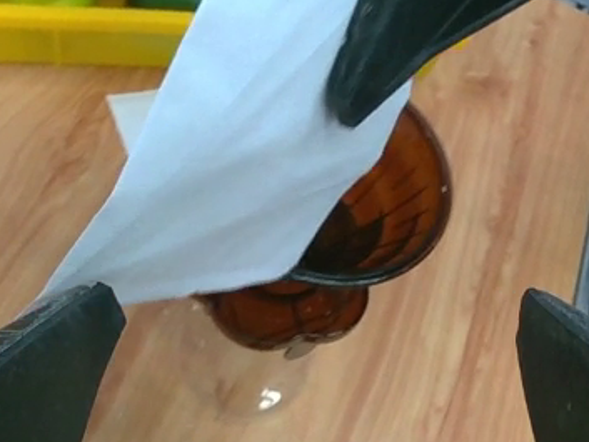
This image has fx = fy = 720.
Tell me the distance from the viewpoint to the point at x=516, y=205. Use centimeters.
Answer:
That's 56.0 cm.
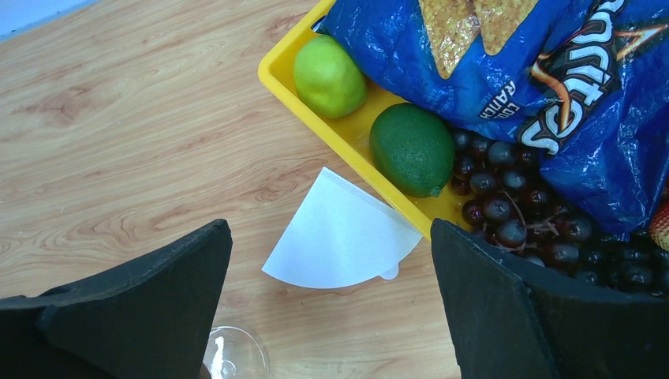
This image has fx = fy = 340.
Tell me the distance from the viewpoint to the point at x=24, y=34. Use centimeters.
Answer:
That's 50.0 cm.
